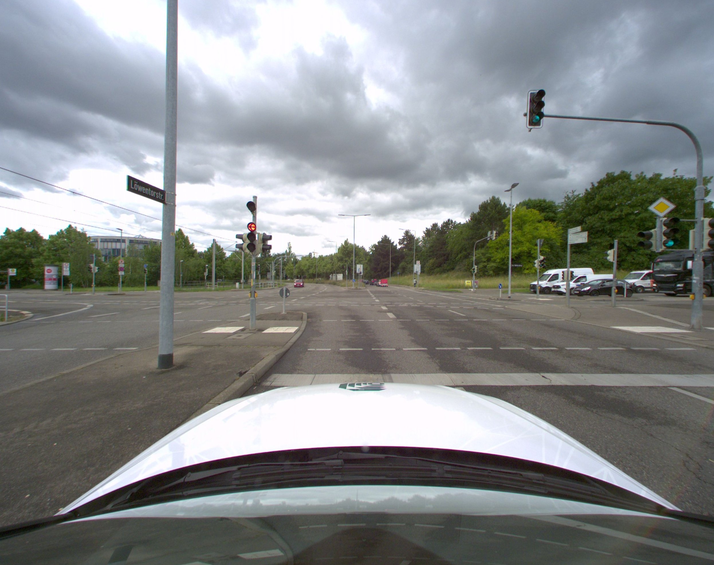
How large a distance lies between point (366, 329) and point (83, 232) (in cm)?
5931

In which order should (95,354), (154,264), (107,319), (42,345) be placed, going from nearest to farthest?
(95,354), (42,345), (107,319), (154,264)

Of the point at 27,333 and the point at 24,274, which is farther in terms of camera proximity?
the point at 24,274

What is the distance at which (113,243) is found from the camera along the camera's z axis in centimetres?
6928

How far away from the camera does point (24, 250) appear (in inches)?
2104

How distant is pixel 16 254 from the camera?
5174cm

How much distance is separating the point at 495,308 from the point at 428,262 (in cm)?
6387

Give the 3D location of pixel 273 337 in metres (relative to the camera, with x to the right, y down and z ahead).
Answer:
(-2.12, 1.39, 7.13)

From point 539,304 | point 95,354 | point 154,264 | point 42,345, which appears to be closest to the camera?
point 95,354

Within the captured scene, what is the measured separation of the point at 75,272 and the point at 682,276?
74578 millimetres

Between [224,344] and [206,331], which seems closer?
[224,344]

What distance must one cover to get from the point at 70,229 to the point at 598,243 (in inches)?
3747

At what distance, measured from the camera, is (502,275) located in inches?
1885

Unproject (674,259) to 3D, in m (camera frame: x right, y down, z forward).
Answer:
(25.17, -1.82, 21.92)

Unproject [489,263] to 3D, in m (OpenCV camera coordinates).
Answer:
(23.09, -3.29, 48.23)

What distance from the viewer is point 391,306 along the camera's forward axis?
598 inches

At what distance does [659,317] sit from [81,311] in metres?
25.1

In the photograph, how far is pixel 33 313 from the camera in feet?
44.9

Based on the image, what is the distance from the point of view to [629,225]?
4101 centimetres

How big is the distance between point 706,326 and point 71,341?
17534 mm

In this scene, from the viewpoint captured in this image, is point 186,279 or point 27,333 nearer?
point 27,333

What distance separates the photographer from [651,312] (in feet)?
36.8

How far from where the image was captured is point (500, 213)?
51.8 m
